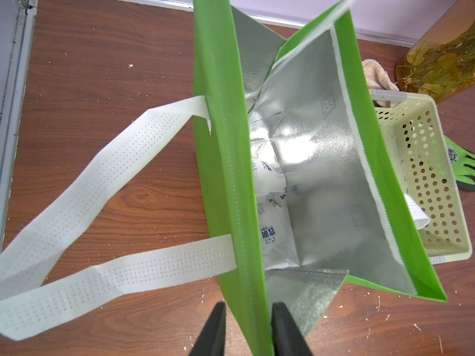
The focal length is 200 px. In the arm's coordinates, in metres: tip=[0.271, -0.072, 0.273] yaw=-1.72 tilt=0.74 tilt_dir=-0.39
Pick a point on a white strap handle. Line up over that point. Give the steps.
White strap handle: pixel (21, 308)
Spot straight below the gripper: (246, 305)
Offset right in the picture ≈ -0.095 m
Offset up in the picture ≈ 0.003 m
Picture right, in the arm's axes = (cos(yaw), sin(yaw)) = (cos(-1.72), sin(-1.72)) = (-0.149, -0.989)
Picture up, in the arm's axes = (-sin(yaw), cos(yaw)) = (0.989, -0.149)
Move = offset right × picture right + offset up × picture up = -0.095 × (-0.149, -0.989) + 0.003 × (0.989, -0.149) = (0.017, 0.094) m
New position = tip + move = (0.271, -0.072) + (0.017, 0.094) = (0.288, 0.022) m
Length of the move = √(0.017² + 0.094²) = 0.096 m
Lined up before the move (within 0.02 m)? 0.096 ≥ 0.02, so no
